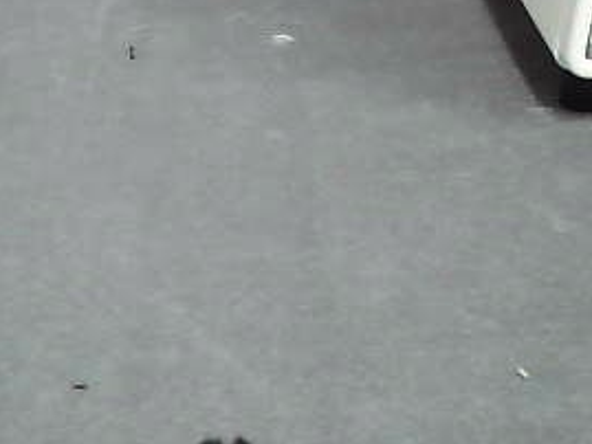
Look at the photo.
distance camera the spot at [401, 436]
I'd say 27.4 cm.
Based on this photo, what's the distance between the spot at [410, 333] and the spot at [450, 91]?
About 16.9 cm.
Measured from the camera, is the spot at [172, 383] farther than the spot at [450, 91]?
no
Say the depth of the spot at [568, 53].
The camera is 41.2 cm from the spot at [568, 53].
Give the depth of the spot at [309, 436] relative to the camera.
The spot at [309, 436] sits about 27.4 cm away.
